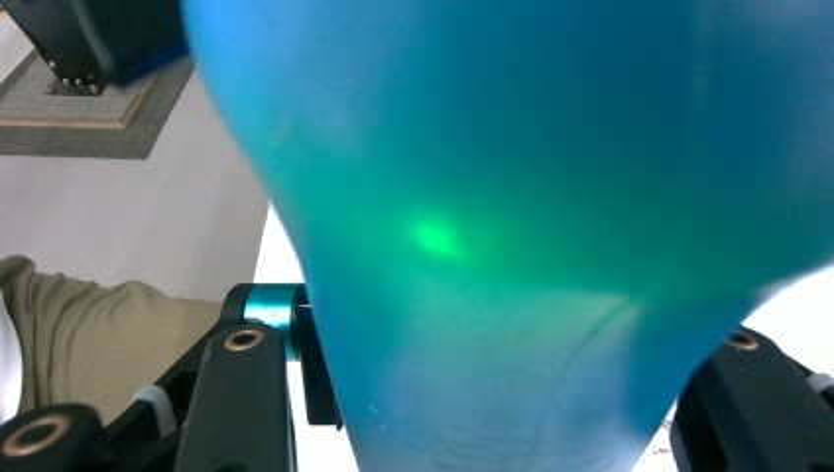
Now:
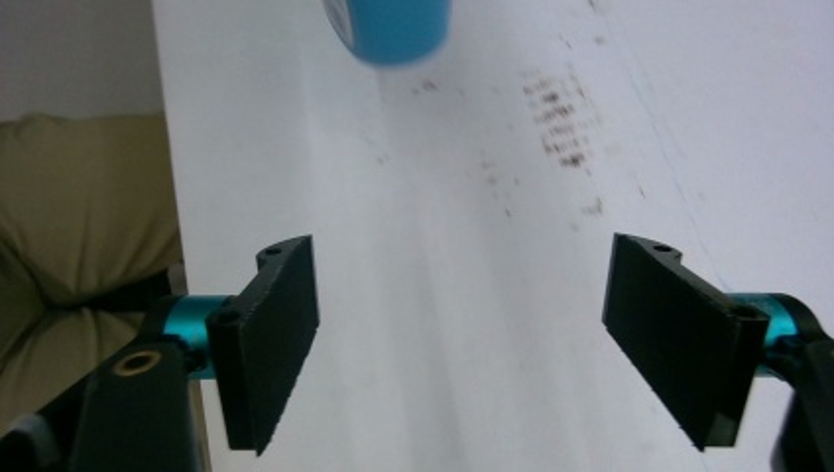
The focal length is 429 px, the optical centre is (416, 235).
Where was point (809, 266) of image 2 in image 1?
out of view
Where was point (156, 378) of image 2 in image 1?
on the gripper
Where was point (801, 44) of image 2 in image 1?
out of view
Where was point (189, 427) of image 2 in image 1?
on the gripper
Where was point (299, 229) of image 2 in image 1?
out of view
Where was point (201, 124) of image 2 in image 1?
hidden
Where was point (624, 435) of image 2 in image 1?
out of view
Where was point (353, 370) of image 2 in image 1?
out of view
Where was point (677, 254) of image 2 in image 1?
on the gripper
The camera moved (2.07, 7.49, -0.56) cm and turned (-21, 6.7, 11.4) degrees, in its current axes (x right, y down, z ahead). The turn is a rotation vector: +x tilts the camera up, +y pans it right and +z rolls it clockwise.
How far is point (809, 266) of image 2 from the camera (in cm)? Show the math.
Same point in image 1: out of view, so can't triangulate
Depth ≈ 25.7 cm
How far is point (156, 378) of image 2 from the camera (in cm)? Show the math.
Same point in image 1: it moves with the camera, so can't triangulate
Depth ≈ 5.9 cm
